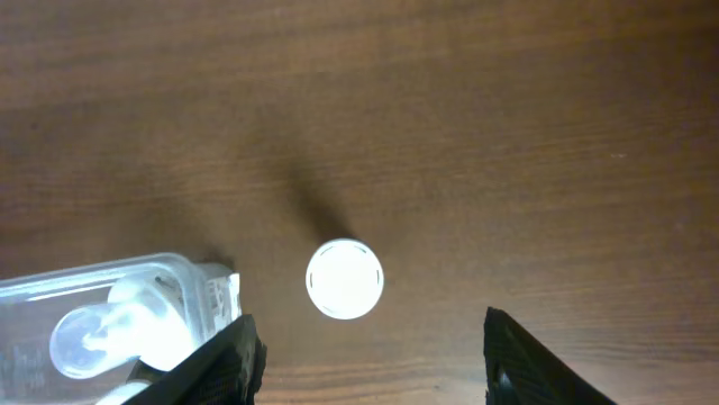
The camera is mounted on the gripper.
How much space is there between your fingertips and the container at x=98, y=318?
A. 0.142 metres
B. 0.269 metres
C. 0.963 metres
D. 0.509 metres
A. 0.142 metres

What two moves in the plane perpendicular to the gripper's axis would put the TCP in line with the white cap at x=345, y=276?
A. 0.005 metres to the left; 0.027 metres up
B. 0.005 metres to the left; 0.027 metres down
B. 0.005 metres to the left; 0.027 metres down

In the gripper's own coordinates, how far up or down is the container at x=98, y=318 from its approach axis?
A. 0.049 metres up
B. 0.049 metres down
B. 0.049 metres down

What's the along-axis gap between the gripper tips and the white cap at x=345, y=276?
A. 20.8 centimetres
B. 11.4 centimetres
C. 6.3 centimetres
C. 6.3 centimetres

